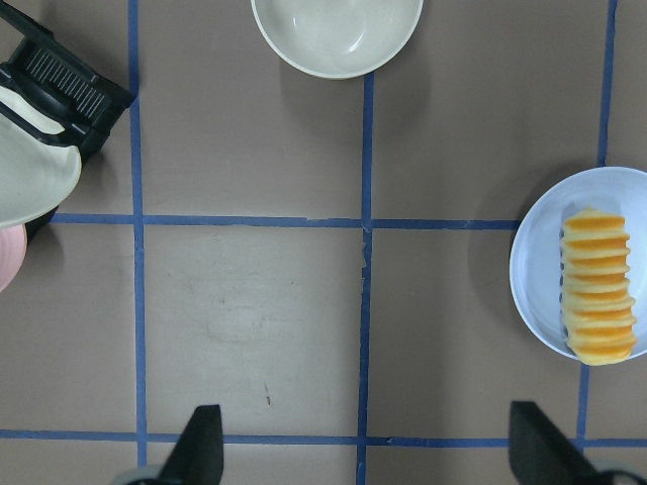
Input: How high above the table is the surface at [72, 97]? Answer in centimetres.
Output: Roughly 3.1cm
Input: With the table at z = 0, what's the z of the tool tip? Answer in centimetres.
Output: Roughly 33.8cm
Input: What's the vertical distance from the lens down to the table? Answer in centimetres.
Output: Roughly 49.2cm
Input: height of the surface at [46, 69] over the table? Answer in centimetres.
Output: Roughly 3.6cm
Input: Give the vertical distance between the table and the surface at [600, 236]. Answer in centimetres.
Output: Roughly 4.2cm
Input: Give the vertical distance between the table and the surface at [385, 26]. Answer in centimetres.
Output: Roughly 1.9cm
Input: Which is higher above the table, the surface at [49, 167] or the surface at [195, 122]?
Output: The surface at [49, 167]
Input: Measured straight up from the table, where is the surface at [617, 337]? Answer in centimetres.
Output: Roughly 4.8cm
